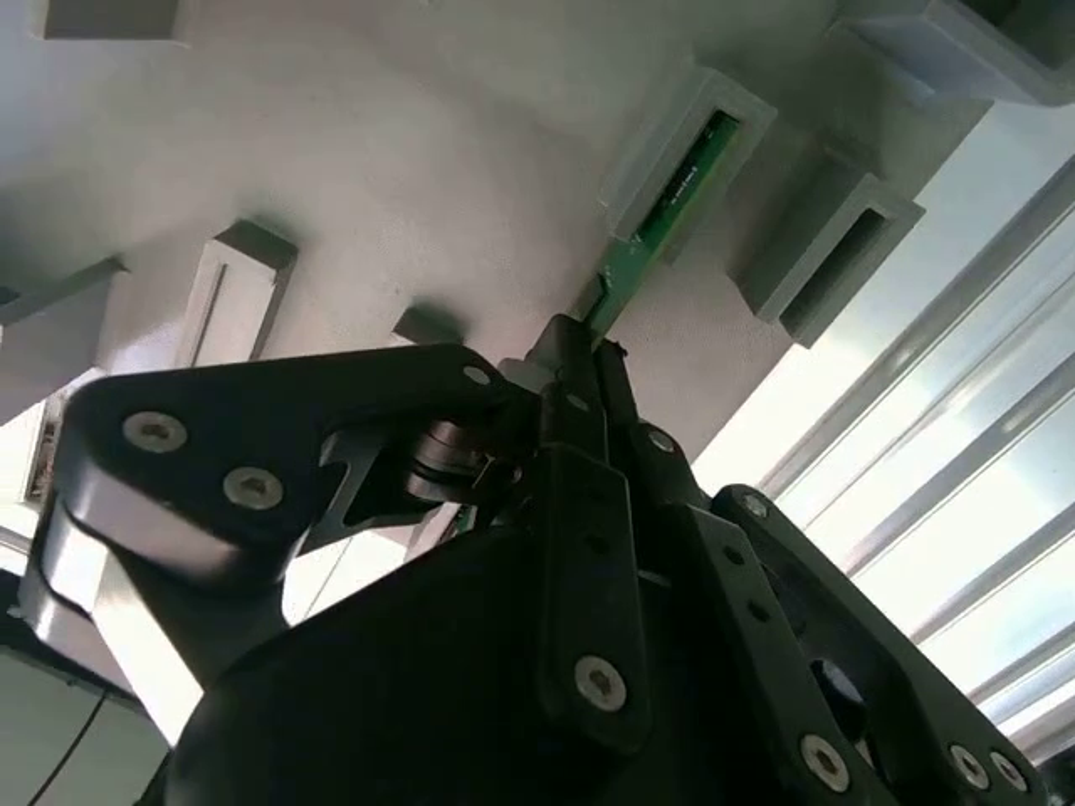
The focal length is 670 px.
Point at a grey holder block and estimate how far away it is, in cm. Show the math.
Location: (845, 222)
Opposite edges: (769, 321), (878, 180)
Size in pixels = sqrt((878 - 769)**2 + (321 - 180)**2) = 178 px
Actual size ~ 3.6 cm
Distance from the camera = focal length * actual size / size in pixels = 670 * 3.6 / 178 = 13.6 cm
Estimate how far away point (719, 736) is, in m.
0.073
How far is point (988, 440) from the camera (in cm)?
18.3
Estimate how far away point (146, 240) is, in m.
0.167
